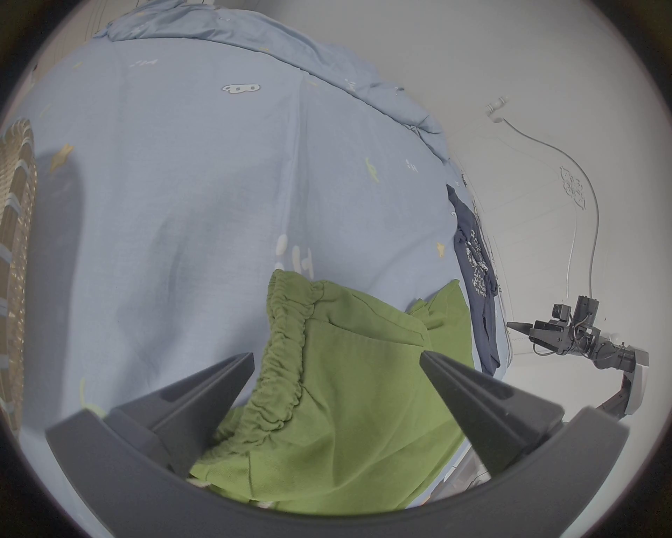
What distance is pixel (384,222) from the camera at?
25.2 centimetres

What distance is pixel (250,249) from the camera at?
13.7 centimetres

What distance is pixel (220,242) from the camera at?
12.5 centimetres

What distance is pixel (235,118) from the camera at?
15.8 centimetres

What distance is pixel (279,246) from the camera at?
15.2 centimetres

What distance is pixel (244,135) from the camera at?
16.1 centimetres

